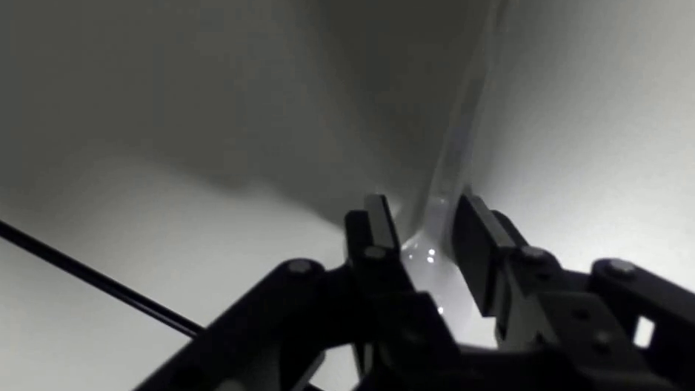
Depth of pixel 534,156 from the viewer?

Depth: 17.4 cm.

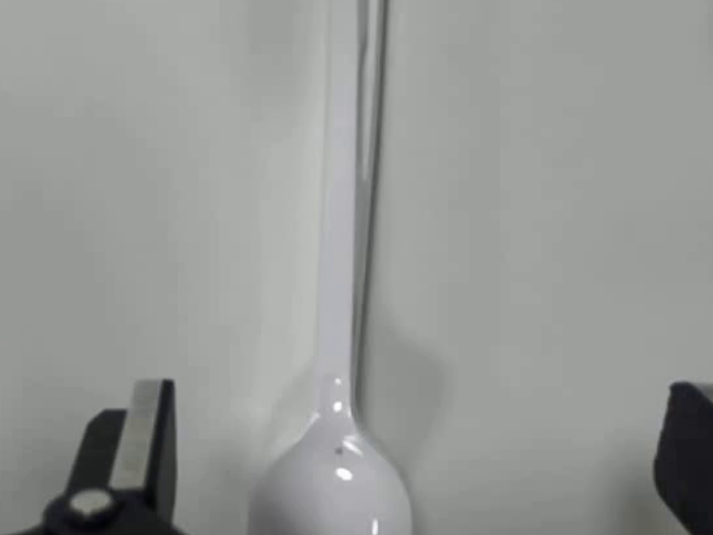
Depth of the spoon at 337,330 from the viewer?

Depth: 20.4 cm.

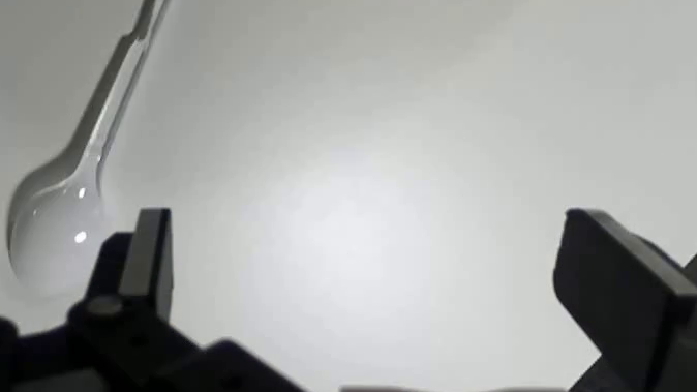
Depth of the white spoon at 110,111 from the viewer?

Depth: 27.2 cm.

